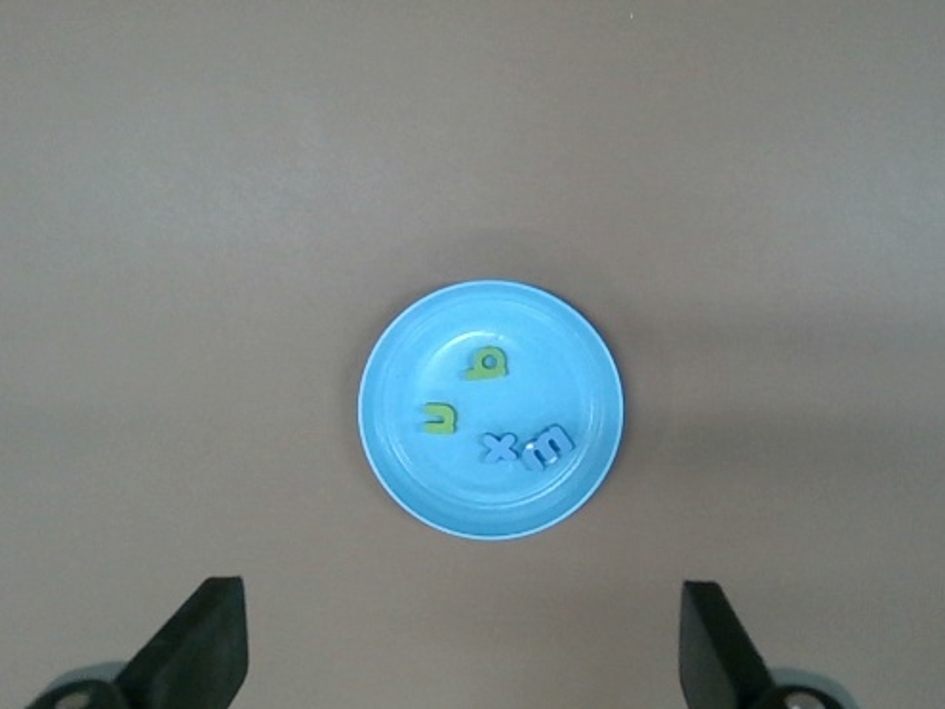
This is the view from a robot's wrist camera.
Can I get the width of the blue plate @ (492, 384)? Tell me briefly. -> About 0.199 m across.
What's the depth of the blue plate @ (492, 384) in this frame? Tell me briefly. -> Looks like 0.577 m.
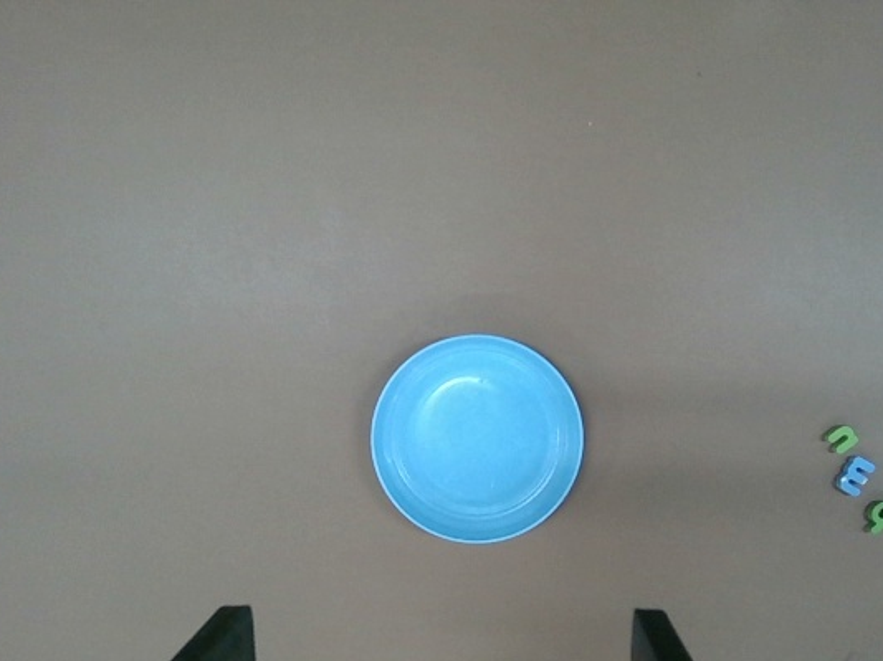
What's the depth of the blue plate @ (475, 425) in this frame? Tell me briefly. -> Looks like 0.624 m.
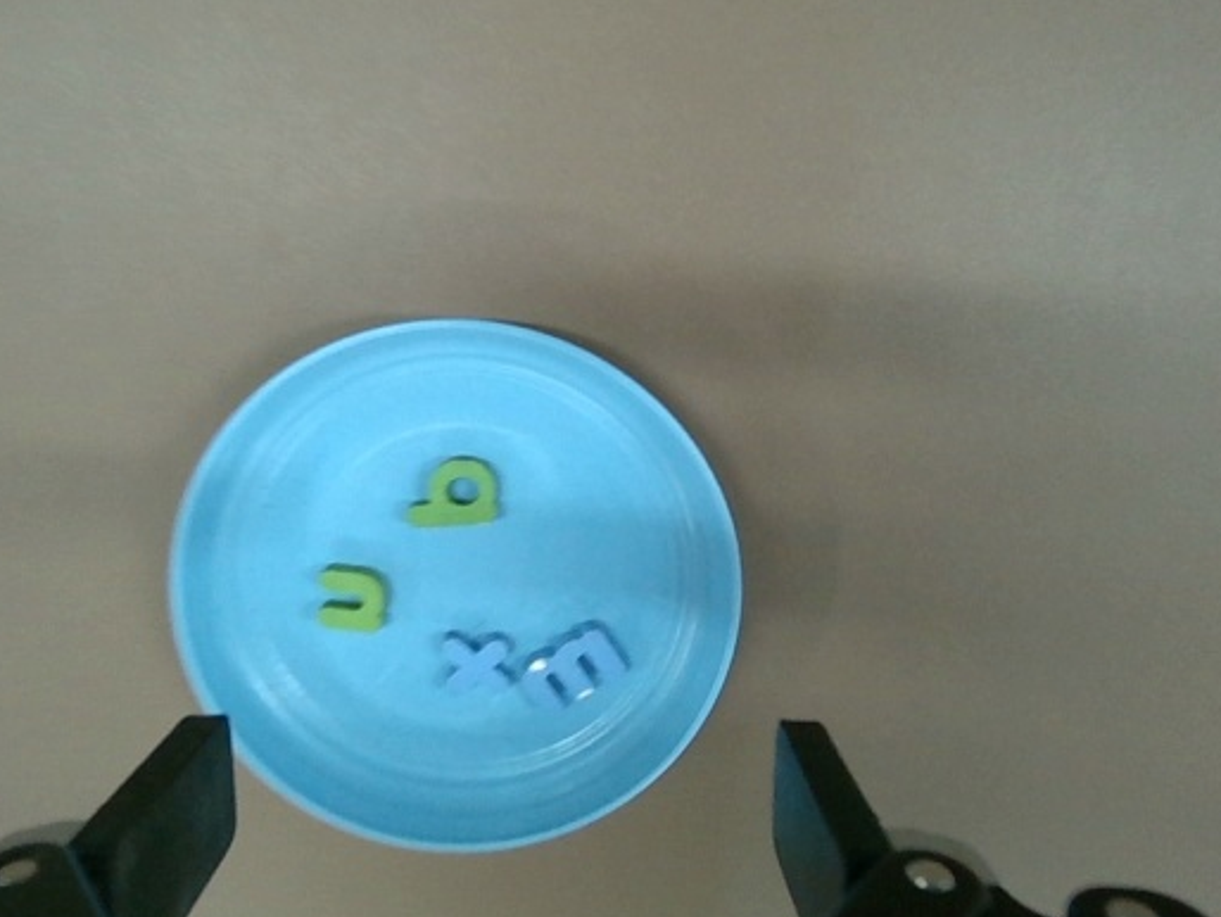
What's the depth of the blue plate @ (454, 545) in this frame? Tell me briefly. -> Looks like 0.342 m.
